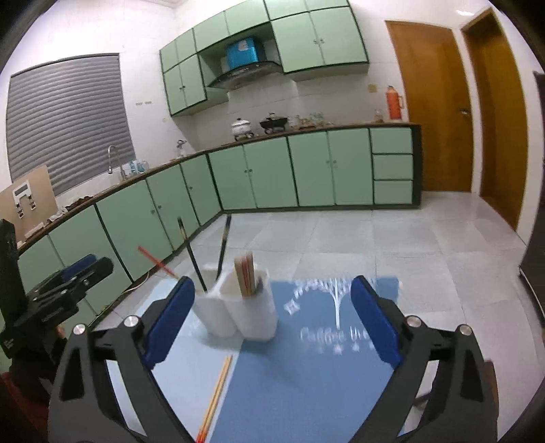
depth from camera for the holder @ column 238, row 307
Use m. 0.286 m.
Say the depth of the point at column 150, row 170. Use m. 1.515 m.
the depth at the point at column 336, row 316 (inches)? 13.6 in.
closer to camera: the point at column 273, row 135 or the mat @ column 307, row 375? The mat @ column 307, row 375.
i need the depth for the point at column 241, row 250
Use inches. 63.7 in.
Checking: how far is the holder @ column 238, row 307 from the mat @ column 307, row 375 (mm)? 153 mm.
